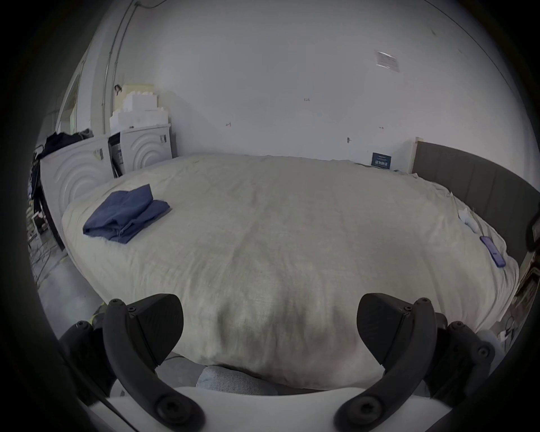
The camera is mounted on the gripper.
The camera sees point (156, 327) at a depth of 51 millimetres.
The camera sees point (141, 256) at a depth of 209 millimetres.
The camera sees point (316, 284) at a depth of 189 millimetres.
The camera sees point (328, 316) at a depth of 148 millimetres.
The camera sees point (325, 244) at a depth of 259 millimetres.
